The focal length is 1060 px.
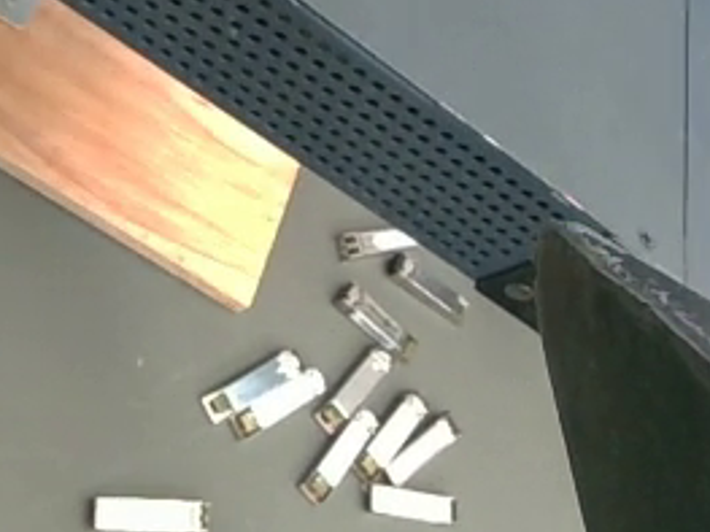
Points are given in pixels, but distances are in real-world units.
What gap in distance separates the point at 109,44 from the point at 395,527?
0.29 metres

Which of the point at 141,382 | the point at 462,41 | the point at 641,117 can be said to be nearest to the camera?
the point at 462,41

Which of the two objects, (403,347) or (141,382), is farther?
(403,347)

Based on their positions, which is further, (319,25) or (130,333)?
(130,333)

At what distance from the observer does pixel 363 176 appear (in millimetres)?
246

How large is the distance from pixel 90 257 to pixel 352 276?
0.527 ft

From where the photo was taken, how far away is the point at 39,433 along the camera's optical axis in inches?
18.56

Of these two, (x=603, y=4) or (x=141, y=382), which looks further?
(x=141, y=382)

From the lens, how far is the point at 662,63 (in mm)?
287

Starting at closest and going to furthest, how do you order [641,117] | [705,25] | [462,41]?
1. [462,41]
2. [641,117]
3. [705,25]

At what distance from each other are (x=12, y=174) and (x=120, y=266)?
7.0 centimetres

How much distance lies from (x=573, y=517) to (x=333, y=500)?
0.567 ft

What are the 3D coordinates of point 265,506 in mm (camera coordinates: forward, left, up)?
(534, 45, -116)

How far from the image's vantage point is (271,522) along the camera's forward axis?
53.3cm

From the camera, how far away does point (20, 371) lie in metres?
0.47

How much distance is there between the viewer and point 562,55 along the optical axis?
10.12 inches

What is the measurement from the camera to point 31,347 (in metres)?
0.48

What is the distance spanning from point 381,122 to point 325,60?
2.1cm

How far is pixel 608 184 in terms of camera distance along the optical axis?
25.2 cm

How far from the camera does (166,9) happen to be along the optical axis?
0.21 metres

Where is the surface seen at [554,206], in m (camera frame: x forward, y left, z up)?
(0.242, -0.044, 0.014)

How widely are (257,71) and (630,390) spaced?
12.6 cm

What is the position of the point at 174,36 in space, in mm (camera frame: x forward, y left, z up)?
(219, 38, 49)
